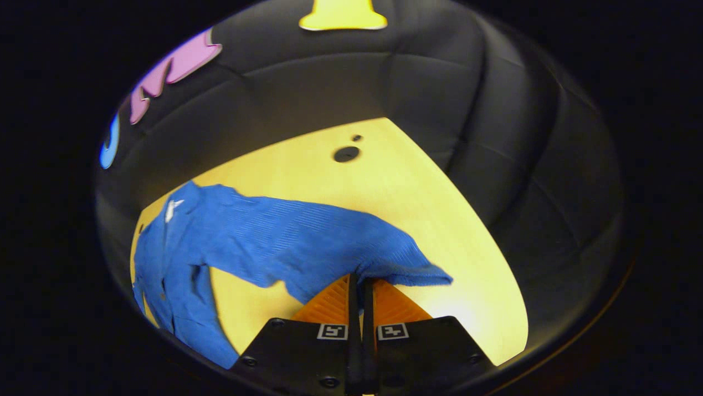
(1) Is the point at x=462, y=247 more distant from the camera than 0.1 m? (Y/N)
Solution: Y
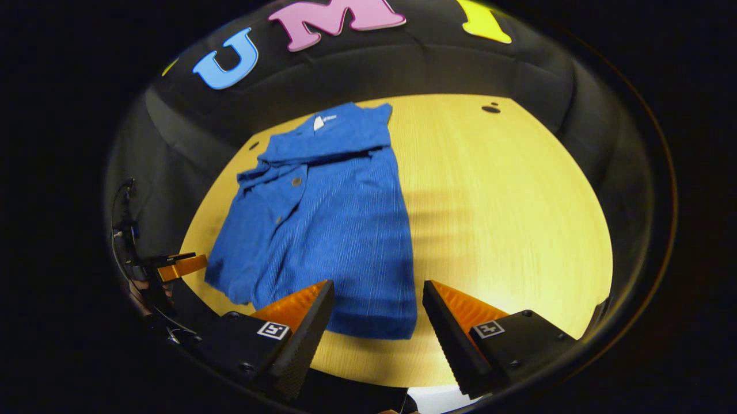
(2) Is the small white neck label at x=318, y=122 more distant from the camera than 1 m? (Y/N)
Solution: N
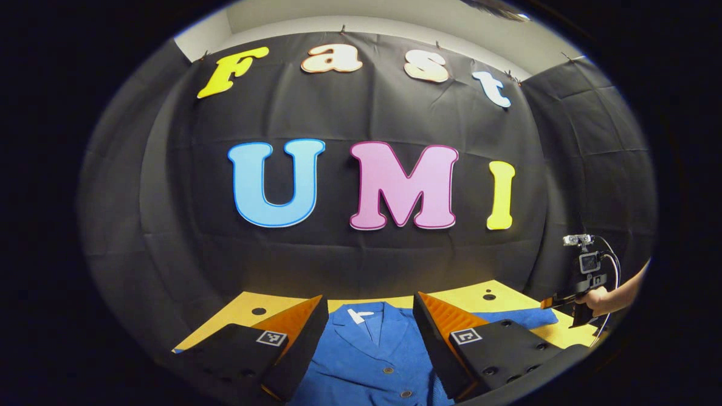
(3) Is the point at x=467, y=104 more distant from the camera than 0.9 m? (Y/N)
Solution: N
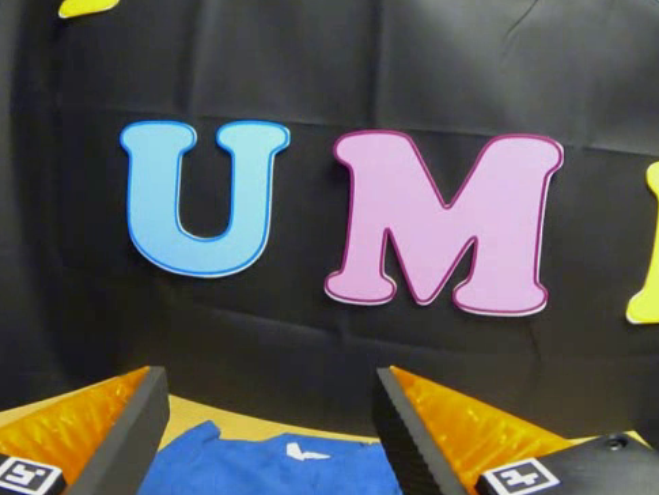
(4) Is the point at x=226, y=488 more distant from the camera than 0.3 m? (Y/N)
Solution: Y
